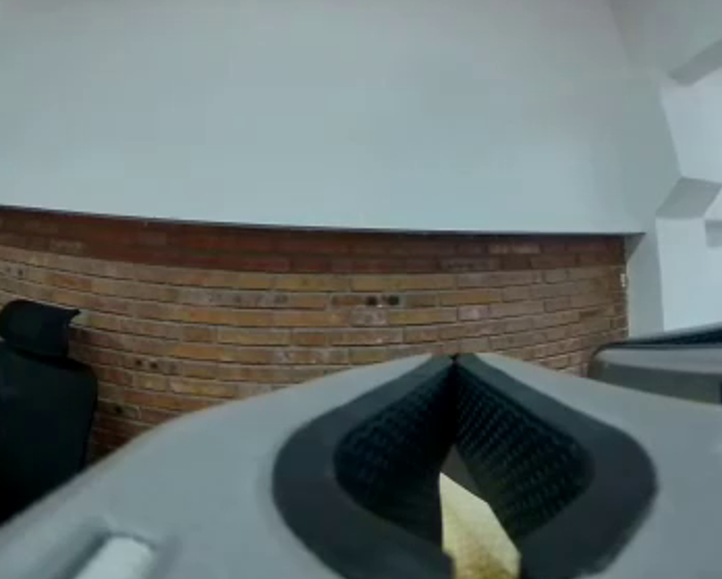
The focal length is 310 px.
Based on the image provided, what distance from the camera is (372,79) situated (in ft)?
2.935

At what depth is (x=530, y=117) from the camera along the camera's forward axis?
92.2 cm

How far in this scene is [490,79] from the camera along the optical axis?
2.976ft

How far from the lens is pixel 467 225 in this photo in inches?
37.03

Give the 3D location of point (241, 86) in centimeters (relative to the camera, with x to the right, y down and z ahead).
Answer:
(-42.0, -61.4, 88.3)

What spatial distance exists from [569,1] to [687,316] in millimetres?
1707

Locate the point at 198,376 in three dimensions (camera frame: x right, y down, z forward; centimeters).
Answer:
(-53.9, 29.8, 106.7)

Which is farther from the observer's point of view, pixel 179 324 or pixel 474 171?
pixel 179 324

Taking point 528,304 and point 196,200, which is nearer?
point 196,200

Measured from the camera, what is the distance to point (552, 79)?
0.915m

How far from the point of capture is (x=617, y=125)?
939 mm

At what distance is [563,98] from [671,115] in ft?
1.625

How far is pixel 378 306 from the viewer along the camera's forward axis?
3.523ft

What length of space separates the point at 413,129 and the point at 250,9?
76.2cm

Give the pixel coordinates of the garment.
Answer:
(478, 553)

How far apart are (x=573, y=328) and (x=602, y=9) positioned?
5.731ft

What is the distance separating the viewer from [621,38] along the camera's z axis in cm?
88.8
